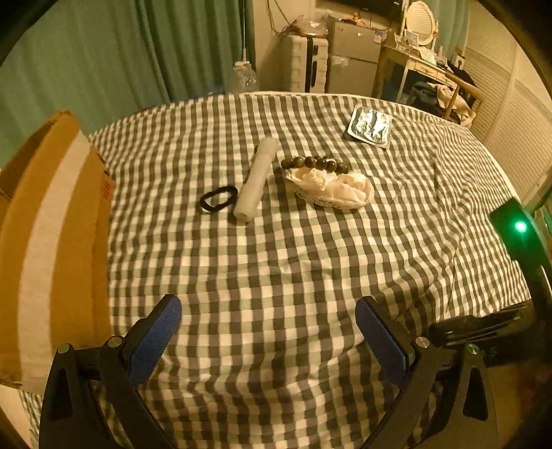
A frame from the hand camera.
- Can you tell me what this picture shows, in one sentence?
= A gripper reaches over a checked cover with a few small items scattered on it, in a room with green curtains and a dressing table in the background.
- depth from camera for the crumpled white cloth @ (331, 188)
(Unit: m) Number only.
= 0.195
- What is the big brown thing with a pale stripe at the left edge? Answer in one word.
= Box
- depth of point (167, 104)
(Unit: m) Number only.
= 1.486
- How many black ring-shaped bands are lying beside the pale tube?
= There is one black band beside the tube.
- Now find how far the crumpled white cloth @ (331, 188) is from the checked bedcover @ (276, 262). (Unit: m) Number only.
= 0.088
